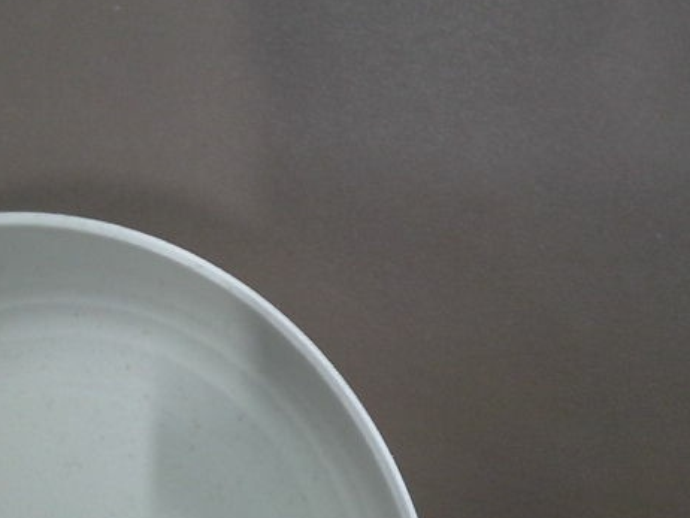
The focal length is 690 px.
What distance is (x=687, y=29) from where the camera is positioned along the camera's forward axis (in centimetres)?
17.7

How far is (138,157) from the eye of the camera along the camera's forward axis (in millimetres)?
191

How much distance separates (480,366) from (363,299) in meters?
0.035

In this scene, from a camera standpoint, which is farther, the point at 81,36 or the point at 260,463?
the point at 81,36

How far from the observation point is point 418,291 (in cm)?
18.0

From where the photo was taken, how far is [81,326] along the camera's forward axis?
0.572ft

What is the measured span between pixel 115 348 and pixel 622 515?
0.442 ft

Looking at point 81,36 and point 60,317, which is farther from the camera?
point 81,36

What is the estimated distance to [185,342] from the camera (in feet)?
0.570

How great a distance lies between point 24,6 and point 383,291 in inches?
5.01

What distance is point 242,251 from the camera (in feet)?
0.610

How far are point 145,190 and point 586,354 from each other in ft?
0.409

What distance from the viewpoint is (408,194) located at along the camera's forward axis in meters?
0.182

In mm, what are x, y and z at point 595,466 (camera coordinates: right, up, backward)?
(64, -53, -172)

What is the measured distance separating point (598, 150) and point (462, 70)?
41mm

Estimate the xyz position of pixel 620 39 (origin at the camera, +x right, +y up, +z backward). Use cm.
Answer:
(7.1, 5.7, -17.9)

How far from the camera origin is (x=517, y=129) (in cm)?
18.0

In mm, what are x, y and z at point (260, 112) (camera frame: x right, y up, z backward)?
(-23, 39, -188)

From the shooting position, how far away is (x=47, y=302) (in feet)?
0.567

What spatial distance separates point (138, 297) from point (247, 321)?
0.028 m
